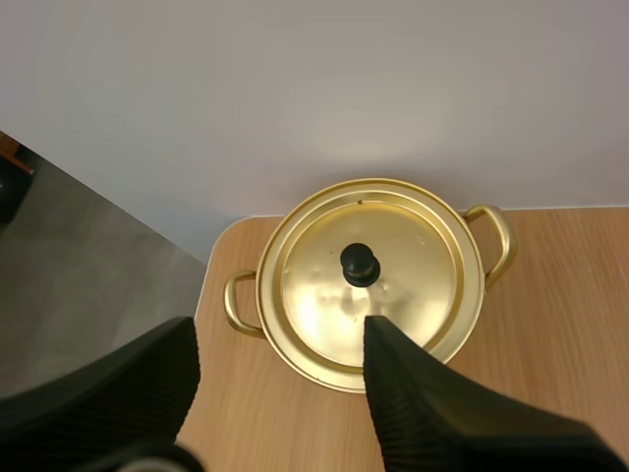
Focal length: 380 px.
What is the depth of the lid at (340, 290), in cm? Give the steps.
Physical span: about 16.6 cm
Opposite edges: (262, 318), (474, 243)
Apparent span = sqrt((474 - 262)^2 + (318 - 243)^2) = 225 px
Depth = focal length * physical span / apparent span = 380 * 16.6 / 225 = 28.0 cm
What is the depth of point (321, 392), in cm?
32.9
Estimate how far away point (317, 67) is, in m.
0.237
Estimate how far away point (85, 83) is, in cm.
26.9
